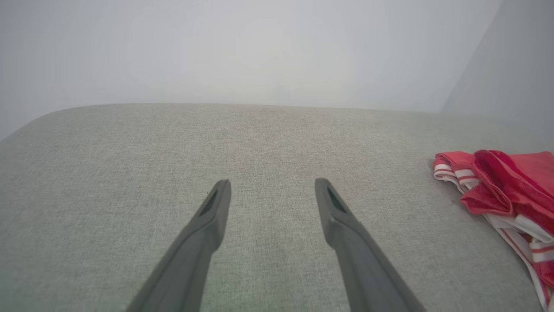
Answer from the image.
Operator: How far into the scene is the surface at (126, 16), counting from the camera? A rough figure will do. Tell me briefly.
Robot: Roughly 44cm.
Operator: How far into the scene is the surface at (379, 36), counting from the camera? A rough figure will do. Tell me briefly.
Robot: Roughly 54cm.
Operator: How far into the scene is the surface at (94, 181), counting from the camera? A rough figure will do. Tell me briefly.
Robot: Roughly 21cm.
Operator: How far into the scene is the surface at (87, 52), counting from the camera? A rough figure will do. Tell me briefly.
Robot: Roughly 47cm.
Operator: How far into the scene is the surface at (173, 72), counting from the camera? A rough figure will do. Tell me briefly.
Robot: Roughly 52cm.
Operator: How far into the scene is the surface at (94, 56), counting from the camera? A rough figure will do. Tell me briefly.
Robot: Roughly 47cm.
